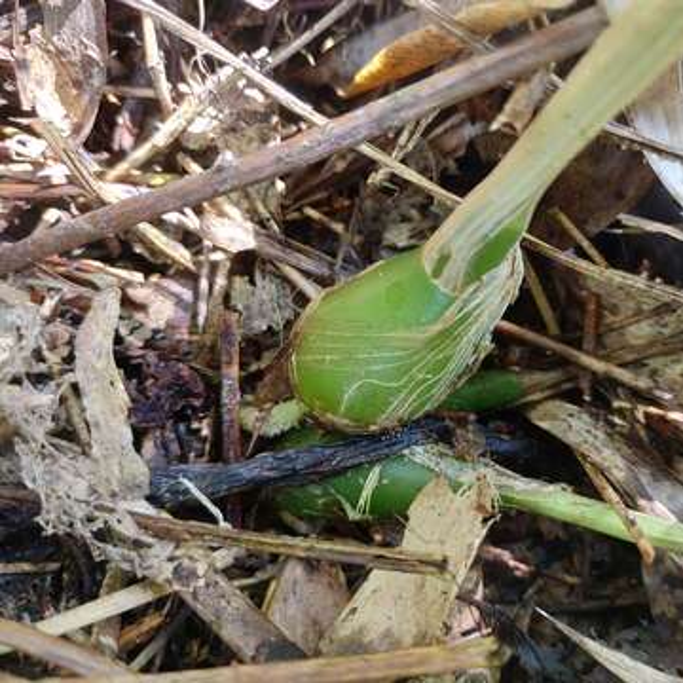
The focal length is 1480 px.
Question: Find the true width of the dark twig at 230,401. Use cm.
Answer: My estimate is 0.4 centimeters.

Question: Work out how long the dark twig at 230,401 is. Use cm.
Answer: It comes to about 4.8 centimeters.

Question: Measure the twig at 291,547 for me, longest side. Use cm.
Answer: 6.5 centimeters.

